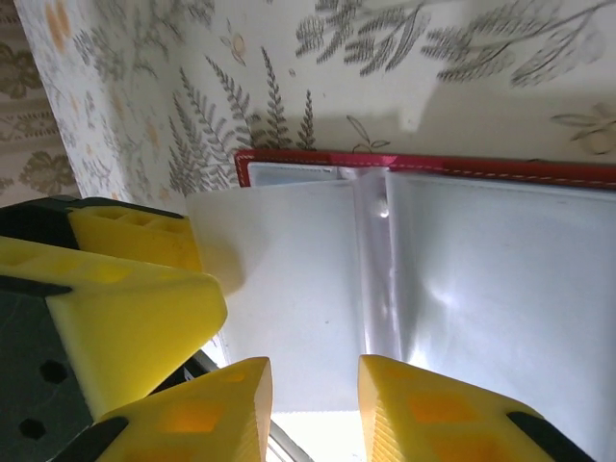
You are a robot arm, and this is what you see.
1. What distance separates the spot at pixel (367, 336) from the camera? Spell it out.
five inches
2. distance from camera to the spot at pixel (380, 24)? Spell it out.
four inches
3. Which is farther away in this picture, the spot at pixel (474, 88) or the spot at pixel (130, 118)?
the spot at pixel (130, 118)
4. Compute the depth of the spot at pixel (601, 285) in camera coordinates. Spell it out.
three inches
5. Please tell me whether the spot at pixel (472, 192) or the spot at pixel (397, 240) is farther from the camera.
the spot at pixel (397, 240)
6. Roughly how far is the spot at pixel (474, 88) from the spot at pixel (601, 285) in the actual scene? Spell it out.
two inches
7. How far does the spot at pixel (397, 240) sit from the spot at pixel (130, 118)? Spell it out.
nine inches
